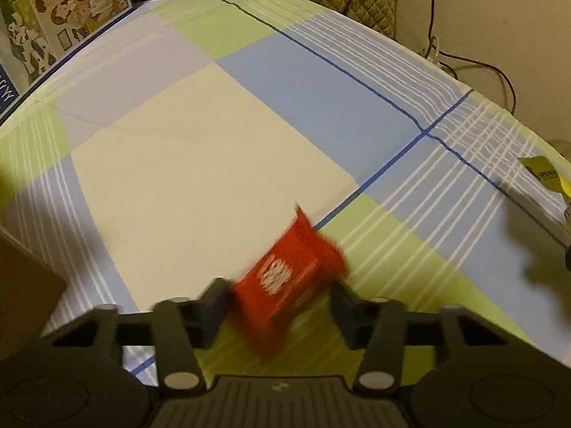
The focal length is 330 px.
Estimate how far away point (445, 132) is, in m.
0.222
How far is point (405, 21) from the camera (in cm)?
71.7
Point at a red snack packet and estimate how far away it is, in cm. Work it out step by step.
Pixel: (301, 263)
Edges: (242, 333), (324, 237)
Apparent span = √((324 − 242)² + (333 − 237)²) = 126 px
Physical span ≈ 6.0 cm
Distance = focal length × physical span ÷ apparent span = 330 × 6.0 ÷ 126 = 15.7 cm
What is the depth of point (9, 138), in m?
0.238
